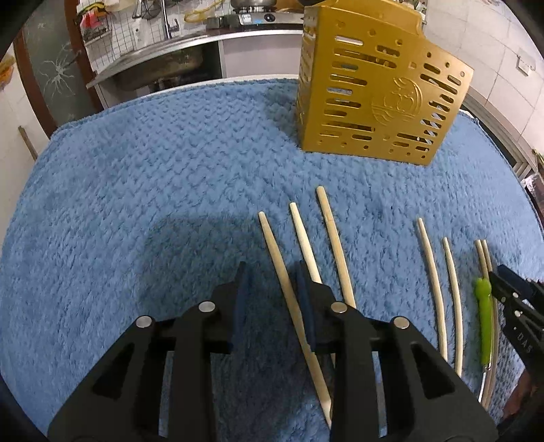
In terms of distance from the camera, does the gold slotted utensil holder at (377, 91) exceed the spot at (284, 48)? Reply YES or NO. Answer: NO
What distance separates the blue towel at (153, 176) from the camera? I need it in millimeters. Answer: 166mm
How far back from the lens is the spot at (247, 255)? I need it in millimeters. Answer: 130mm
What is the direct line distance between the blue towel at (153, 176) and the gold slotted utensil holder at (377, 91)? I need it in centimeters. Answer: 20.2cm
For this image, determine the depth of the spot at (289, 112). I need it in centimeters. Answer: 22.0cm
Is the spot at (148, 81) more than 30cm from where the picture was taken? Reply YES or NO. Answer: YES
